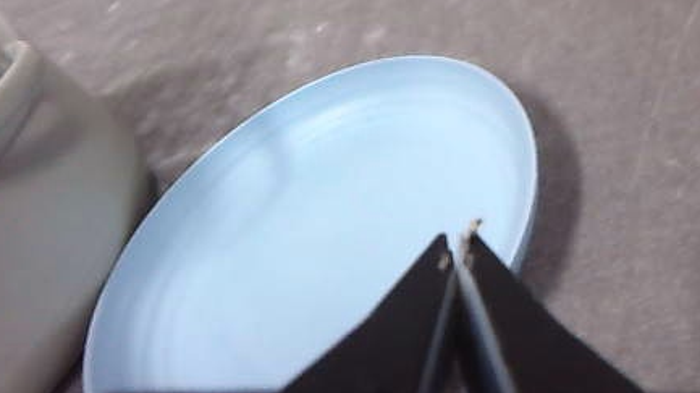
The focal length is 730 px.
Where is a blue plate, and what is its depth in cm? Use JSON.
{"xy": [277, 243], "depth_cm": 32.8}
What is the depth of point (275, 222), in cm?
33.9
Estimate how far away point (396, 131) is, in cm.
34.5
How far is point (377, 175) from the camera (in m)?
0.33
